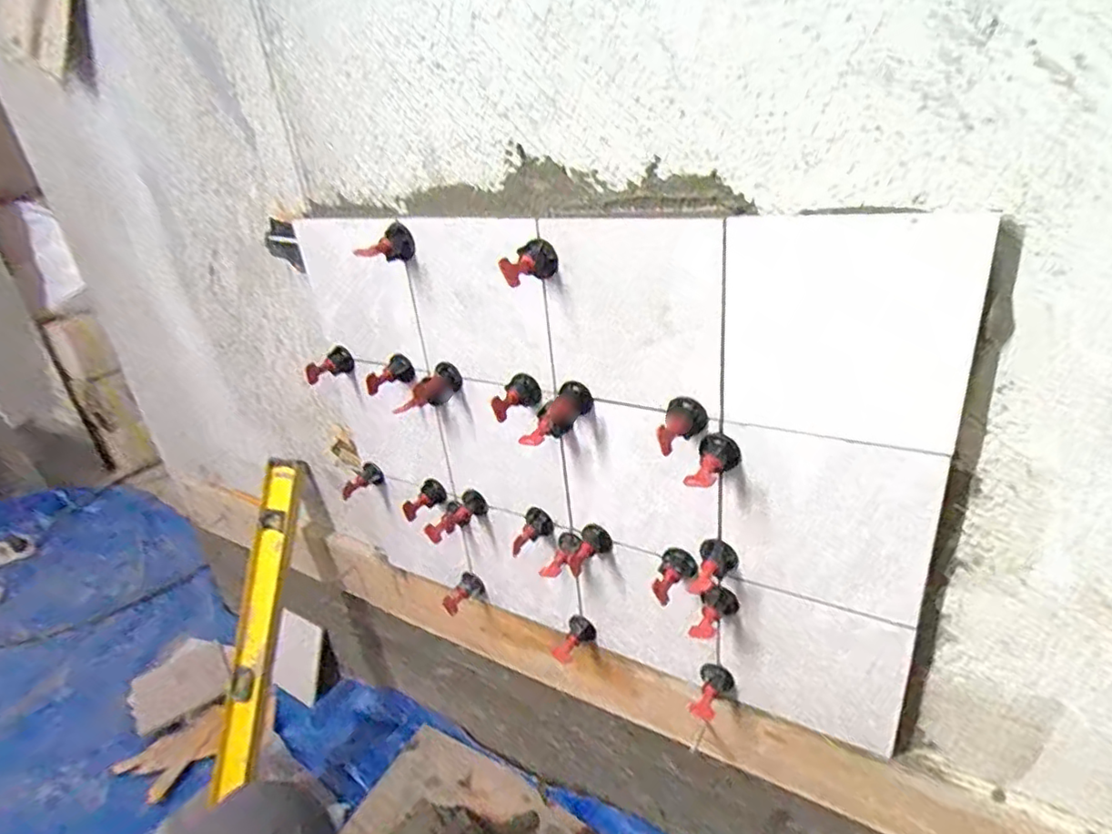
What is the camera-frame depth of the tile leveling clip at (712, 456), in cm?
46.4
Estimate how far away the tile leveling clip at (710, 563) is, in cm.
51.3
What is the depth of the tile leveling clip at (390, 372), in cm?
61.7
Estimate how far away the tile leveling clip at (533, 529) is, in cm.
61.1
